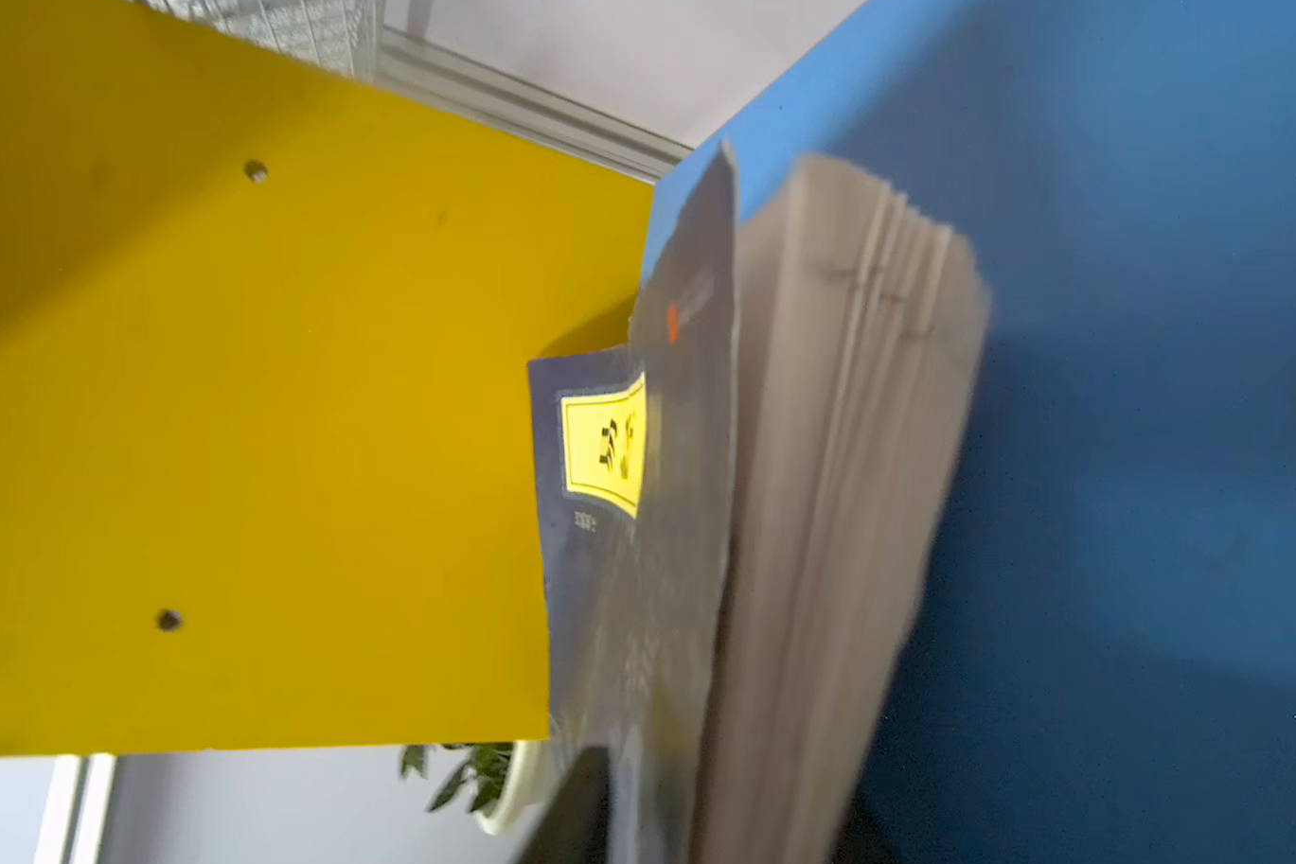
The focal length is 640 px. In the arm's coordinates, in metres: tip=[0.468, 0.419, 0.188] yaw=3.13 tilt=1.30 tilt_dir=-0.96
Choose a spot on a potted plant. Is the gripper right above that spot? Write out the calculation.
Potted plant: pixel (515, 771)
Going straight down, the gripper lands at: (856, 776)
Offset right in the picture ~ -0.269 m
Offset up in the picture ~ -0.010 m
Picture right, in the arm's axes = (cos(yaw), sin(yaw)) = (cos(3.13), sin(3.13)) = (-1.000, 0.012)
Picture up, in the arm's axes = (-sin(yaw), cos(yaw)) = (-0.012, -1.000)
Move = offset right * picture right + offset up * picture up = -0.269 * (-1.000, 0.012) + (-0.010) * (-0.012, -1.000) = (0.269, 0.007) m
New position = tip + move = (0.468, 0.419) + (0.269, 0.007) = (0.737, 0.426) m
Length of the move = sqrt(0.269**2 + 0.007**2) = 0.269 m
Lined up (within 0.02 m)? 0.269 >= 0.02, so no
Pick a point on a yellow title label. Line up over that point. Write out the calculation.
Yellow title label: pixel (603, 420)
Going straight down, the gripper lands at: (856, 776)
Offset right in the picture ~ -0.062 m
Offset up in the picture ~ 0.081 m
Picture right, in the arm's axes = (cos(yaw), sin(yaw)) = (cos(3.13), sin(3.13)) = (-1.000, 0.012)
Picture up, in the arm's axes = (-sin(yaw), cos(yaw)) = (-0.012, -1.000)
Move = offset right * picture right + offset up * picture up = -0.062 * (-1.000, 0.012) + 0.081 * (-0.012, -1.000) = (0.061, -0.082) m
New position = tip + move = (0.468, 0.419) + (0.061, -0.082) = (0.529, 0.337) m
Length of the move = sqrt(0.061**2 + (-0.082)**2) = 0.102 m
Already lined up (within 0.02 m)? 0.102 >= 0.02, so no
